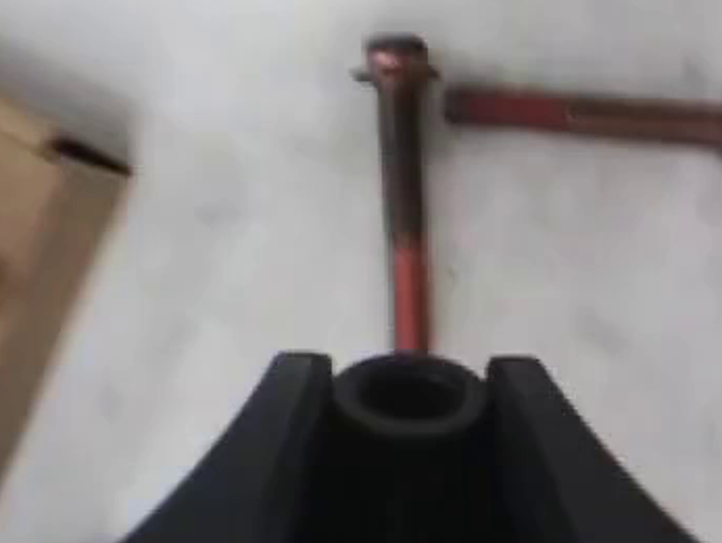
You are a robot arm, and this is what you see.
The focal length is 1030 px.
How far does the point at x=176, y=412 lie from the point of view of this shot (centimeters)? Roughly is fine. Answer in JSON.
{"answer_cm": 27}

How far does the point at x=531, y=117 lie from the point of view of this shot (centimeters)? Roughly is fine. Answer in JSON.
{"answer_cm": 24}

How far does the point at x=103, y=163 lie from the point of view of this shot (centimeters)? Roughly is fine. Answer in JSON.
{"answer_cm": 26}

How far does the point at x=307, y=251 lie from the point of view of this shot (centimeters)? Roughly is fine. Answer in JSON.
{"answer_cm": 26}

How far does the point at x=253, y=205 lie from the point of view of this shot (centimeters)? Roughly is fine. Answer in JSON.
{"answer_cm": 26}

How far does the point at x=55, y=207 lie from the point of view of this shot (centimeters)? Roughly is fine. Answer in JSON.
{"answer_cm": 24}

